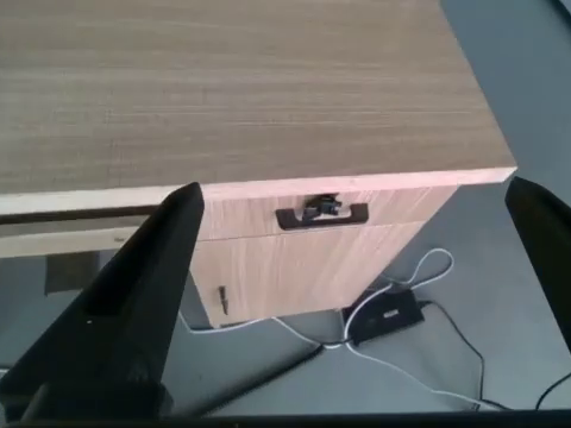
Question: depth check: pixel (146, 256) beyond pixel (356, 408)? Yes or no?
Answer: no

Question: When you look at this picture and think about how far things are from the camera, which would you say is nearer, pixel (556, 345) or pixel (431, 183)? Reply in plain English.
Answer: pixel (431, 183)

Question: How far does the camera sit from pixel (149, 197)? Reply in plain English.
Answer: Roughly 32.0 cm from the viewpoint.

Question: how far is pixel (146, 256) from pixel (149, 197) in real life
Reply in plain English.
Answer: That's roughly 24.4 cm.

Question: Give me the depth of pixel (57, 285). Reply in plain English.
Answer: That's 90.8 cm.

Question: Judging from the image, how far is pixel (57, 285) from pixel (556, 345)? Reply in plain English.
Answer: roughly 137.4 cm

Question: Tell me how far into the scene pixel (534, 207) sits, measured from the camera. Reply in plain English.
Answer: The depth is 10.1 cm.

